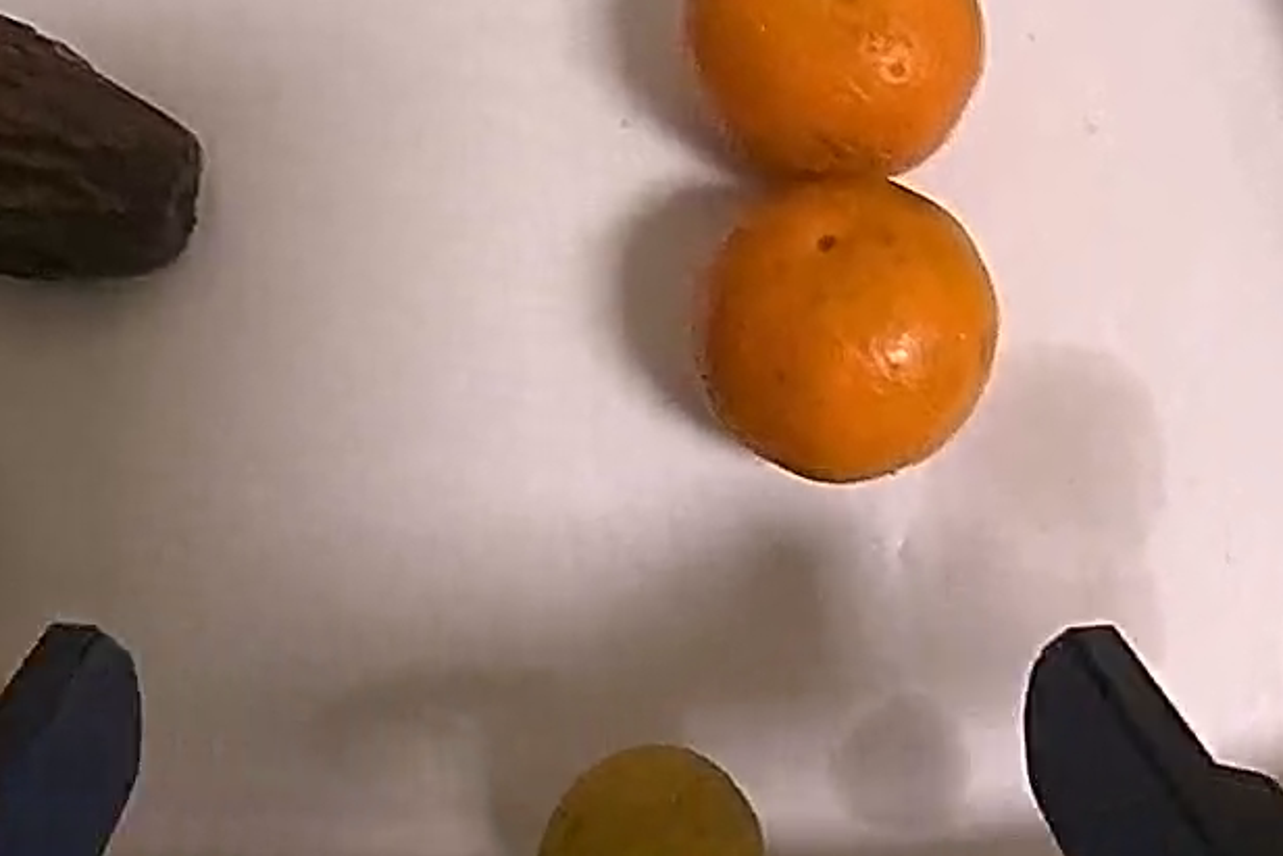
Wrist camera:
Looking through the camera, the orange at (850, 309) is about 134 millimetres away.
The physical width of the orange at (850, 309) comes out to 33 millimetres.
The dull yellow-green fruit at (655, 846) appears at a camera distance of 124 millimetres.
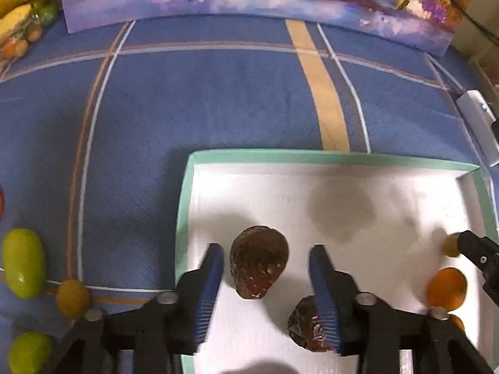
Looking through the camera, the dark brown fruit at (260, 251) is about 131 millimetres away.
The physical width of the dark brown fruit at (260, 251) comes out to 31 millimetres.
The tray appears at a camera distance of 193 millimetres.
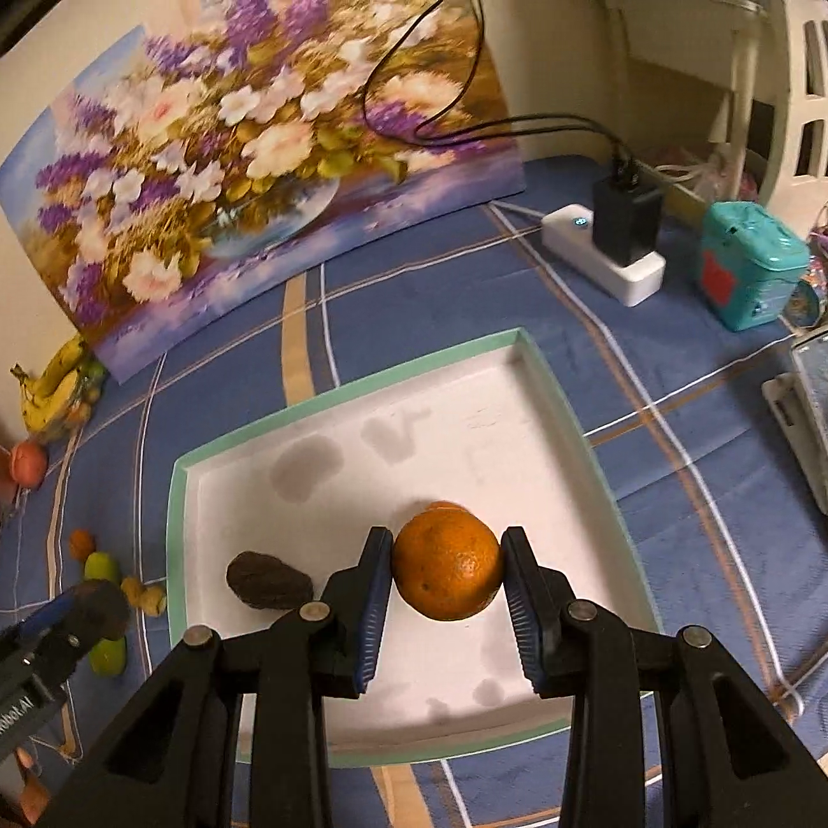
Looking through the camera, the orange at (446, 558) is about 99 millimetres away.
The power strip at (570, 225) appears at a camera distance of 297 millimetres.
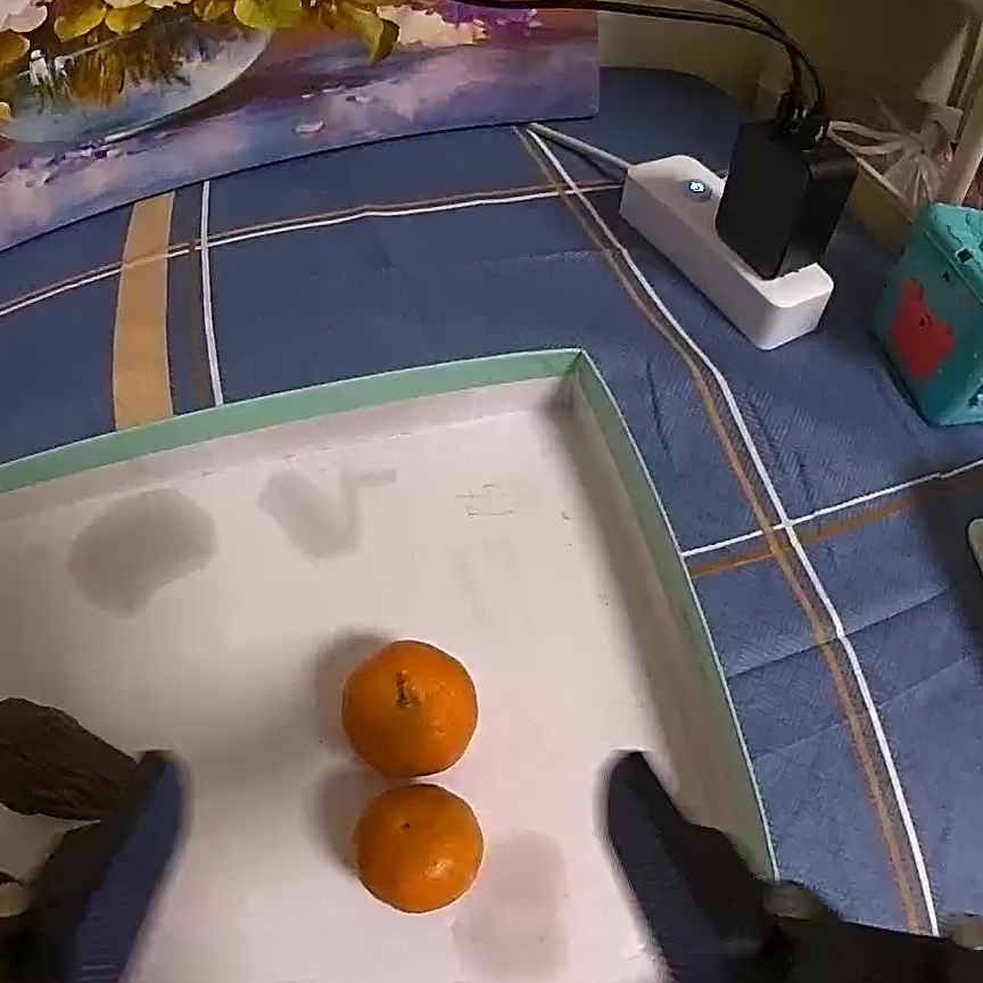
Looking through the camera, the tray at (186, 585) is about 241 millimetres away.
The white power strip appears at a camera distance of 285 millimetres.
